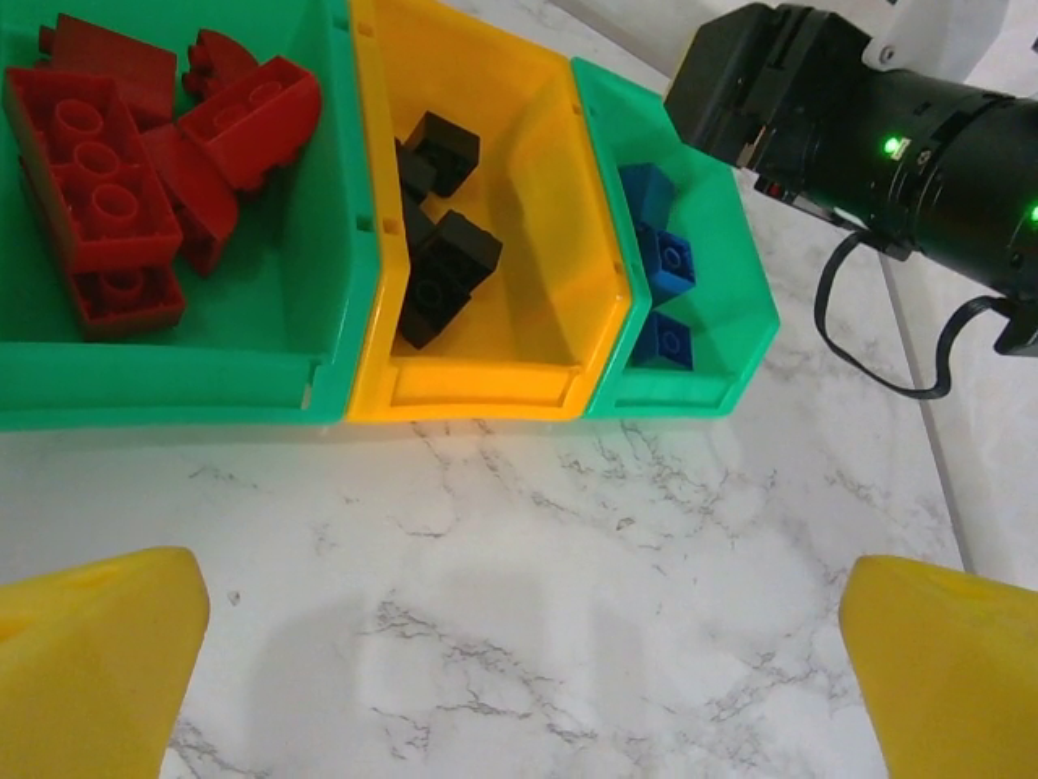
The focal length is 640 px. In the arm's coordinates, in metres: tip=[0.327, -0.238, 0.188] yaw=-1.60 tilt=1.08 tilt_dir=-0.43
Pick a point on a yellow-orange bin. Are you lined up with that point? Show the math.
Yellow-orange bin: pixel (427, 55)
Where the gripper would land if lowered vertically: (235, 635)
Error right in the image ≈ 0.023 m
Error up in the image ≈ 0.250 m
Image right, in the arm's axes = (cos(yaw), sin(yaw)) = (cos(-1.60), sin(-1.60)) = (-0.029, -1.000)
Image up, in the arm's axes = (-sin(yaw), cos(yaw)) = (1.000, -0.029)
Move = error right * image right + error up * image up = 0.023 * (-0.029, -1.000) + 0.250 * (1.000, -0.029) = (0.249, -0.030) m
New position = tip + move = (0.327, -0.238) + (0.249, -0.030) = (0.576, -0.268) m
Distance to move = sqrt(0.249^2 + (-0.030)^2) = 0.251 m
Lined up (within 0.02 m)? 0.251 >= 0.02, so no
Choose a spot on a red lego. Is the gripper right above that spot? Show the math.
Red lego: pixel (81, 47)
Where the gripper would land if lowered vertically: (235, 635)
Error right in the image ≈ -0.099 m
Error up in the image ≈ 0.191 m
Image right, in the arm's axes = (cos(yaw), sin(yaw)) = (cos(-1.60), sin(-1.60)) = (-0.029, -1.000)
Image up, in the arm's axes = (-sin(yaw), cos(yaw)) = (1.000, -0.029)
Move = error right * image right + error up * image up = -0.099 * (-0.029, -1.000) + 0.191 * (1.000, -0.029) = (0.194, 0.093) m
New position = tip + move = (0.327, -0.238) + (0.194, 0.093) = (0.521, -0.145) m
Distance to move = sqrt(0.194^2 + 0.093^2) = 0.215 m
Lined up (within 0.02 m)? 0.215 >= 0.02, so no
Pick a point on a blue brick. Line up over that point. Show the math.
Blue brick: pixel (646, 185)
Where the gripper would land if lowered vertically: (235, 635)
Error right in the image ≈ 0.170 m
Error up in the image ≈ 0.253 m
Image right, in the arm's axes = (cos(yaw), sin(yaw)) = (cos(-1.60), sin(-1.60)) = (-0.029, -1.000)
Image up, in the arm's axes = (-sin(yaw), cos(yaw)) = (1.000, -0.029)
Move = error right * image right + error up * image up = 0.170 * (-0.029, -1.000) + 0.253 * (1.000, -0.029) = (0.248, -0.177) m
New position = tip + move = (0.327, -0.238) + (0.248, -0.177) = (0.575, -0.415) m
Distance to move = sqrt(0.248^2 + (-0.177)^2) = 0.305 m
Lined up before moving (within 0.02 m)? 0.305 >= 0.02, so no
